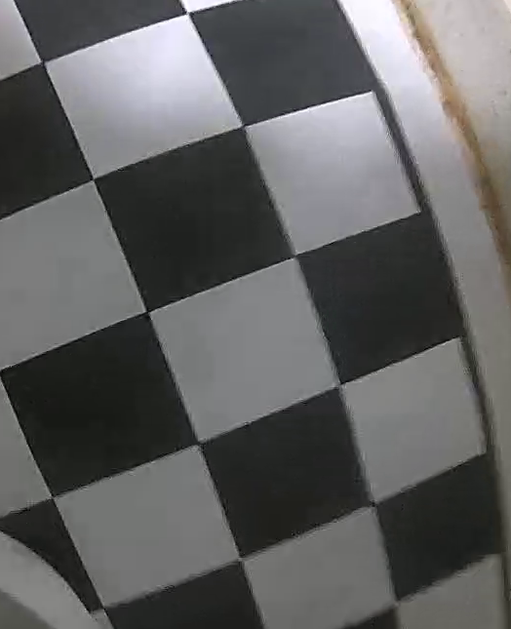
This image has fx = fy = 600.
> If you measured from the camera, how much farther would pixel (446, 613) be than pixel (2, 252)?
1.2in.
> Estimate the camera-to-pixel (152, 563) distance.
6.1in.
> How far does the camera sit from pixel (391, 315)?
6.6in.
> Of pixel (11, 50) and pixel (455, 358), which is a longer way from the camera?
Pixel (455, 358).
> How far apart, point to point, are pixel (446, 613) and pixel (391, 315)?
3.9in.
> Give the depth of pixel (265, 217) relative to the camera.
6.3in.
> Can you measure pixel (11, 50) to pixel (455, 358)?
6.0in.
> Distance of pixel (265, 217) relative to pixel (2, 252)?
2.7in.
